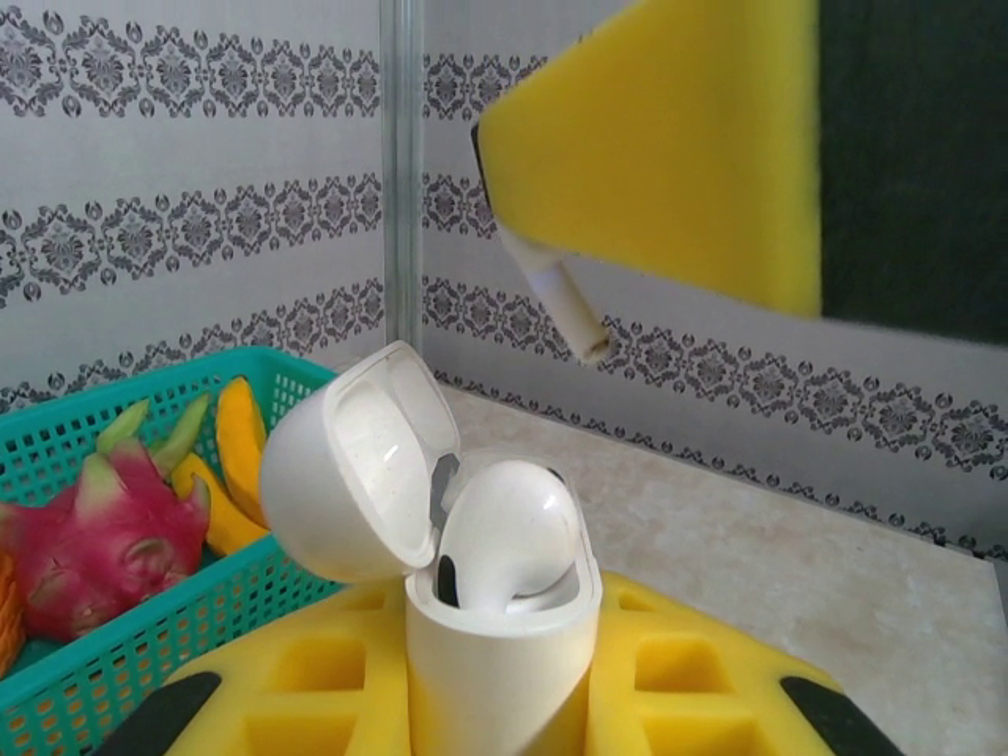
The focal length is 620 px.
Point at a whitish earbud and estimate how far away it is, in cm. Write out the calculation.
Position in the image: (512, 528)
Edges: (446, 525), (573, 550)
Size in the image = sqrt((573 - 446)**2 + (550 - 525)**2) = 129 px
True size ~ 1.4 cm
Distance = focal length * true size / size in the image = 620 * 1.4 / 129 = 6.7 cm
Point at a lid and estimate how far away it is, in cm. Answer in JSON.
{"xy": [372, 503], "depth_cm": 5.7}
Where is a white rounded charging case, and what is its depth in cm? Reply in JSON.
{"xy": [498, 684], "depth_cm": 5.9}
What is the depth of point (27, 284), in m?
0.48
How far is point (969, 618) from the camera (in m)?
0.45
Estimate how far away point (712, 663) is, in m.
0.07
